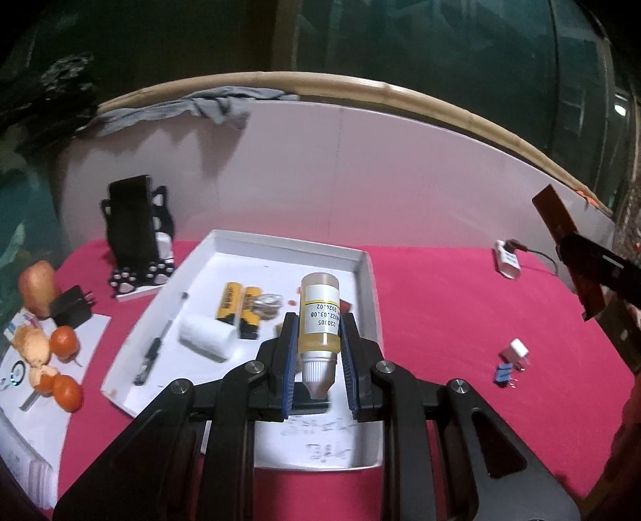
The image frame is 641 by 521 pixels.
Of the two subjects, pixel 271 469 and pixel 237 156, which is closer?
pixel 271 469

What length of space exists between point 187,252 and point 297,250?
0.637 ft

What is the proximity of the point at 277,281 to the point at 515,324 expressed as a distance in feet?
1.322

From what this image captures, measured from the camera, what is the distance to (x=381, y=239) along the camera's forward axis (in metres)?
0.470

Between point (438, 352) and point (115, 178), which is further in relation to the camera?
point (115, 178)

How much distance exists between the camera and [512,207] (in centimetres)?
47.0

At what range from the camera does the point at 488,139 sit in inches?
16.33

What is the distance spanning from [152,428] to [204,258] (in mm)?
342

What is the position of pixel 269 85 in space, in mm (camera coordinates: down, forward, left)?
(-283, 315, 76)

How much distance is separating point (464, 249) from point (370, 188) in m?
0.284

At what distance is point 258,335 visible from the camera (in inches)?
10.66

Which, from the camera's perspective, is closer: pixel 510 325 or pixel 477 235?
pixel 510 325

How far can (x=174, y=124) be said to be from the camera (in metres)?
0.297

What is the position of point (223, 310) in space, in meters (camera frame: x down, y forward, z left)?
(0.057, 0.279, 0.113)

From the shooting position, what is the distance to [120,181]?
0.265 metres

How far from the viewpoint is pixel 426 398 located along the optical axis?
0.067m

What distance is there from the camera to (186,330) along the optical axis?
23.2 cm

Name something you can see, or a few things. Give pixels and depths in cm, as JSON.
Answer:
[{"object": "tabletop", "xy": [440, 304], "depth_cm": 34.6}]
